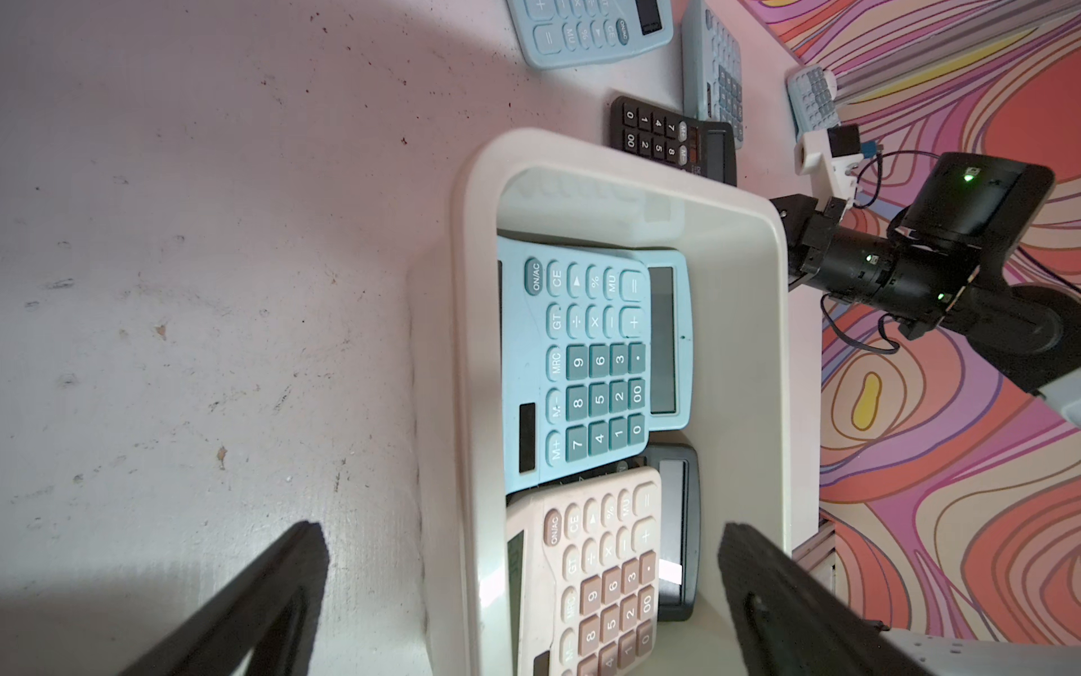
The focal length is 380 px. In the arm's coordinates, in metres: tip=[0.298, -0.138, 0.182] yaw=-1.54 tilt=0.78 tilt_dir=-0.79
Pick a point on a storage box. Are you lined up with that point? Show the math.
Storage box: at (553, 188)
Spot straight below the gripper: (493, 510)
Offset right in the picture ≈ 0.034 m
Offset up in the picture ≈ 0.106 m
Picture right, in the arm's axes = (cos(yaw), sin(yaw)) = (cos(-1.54), sin(-1.54)) = (0.031, -1.000)
Picture up, in the arm's axes = (-sin(yaw), cos(yaw)) = (1.000, 0.031)
Move = offset right × picture right + offset up × picture up = 0.034 × (0.031, -1.000) + 0.106 × (1.000, 0.031) = (0.107, -0.031) m
New position = tip + move = (0.298, -0.138) + (0.107, -0.031) = (0.405, -0.169) m
Distance to move = √(0.107² + (-0.031)²) = 0.111 m
Lined up (within 0.02 m)? 0.111 ≥ 0.02, so no
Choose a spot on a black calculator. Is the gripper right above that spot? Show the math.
Black calculator: at (655, 132)
Spot straight below the gripper: (493, 510)
Offset right in the picture ≈ 0.232 m
Offset up in the picture ≈ 0.233 m
Picture right, in the arm's axes = (cos(yaw), sin(yaw)) = (cos(-1.54), sin(-1.54)) = (0.031, -1.000)
Picture up, in the arm's axes = (-sin(yaw), cos(yaw)) = (1.000, 0.031)
Move = offset right × picture right + offset up × picture up = 0.232 × (0.031, -1.000) + 0.233 × (1.000, 0.031) = (0.240, -0.225) m
New position = tip + move = (0.298, -0.138) + (0.240, -0.225) = (0.538, -0.363) m
Distance to move = √(0.240² + (-0.225)²) = 0.329 m
Lined up (within 0.02 m)? 0.329 ≥ 0.02, so no
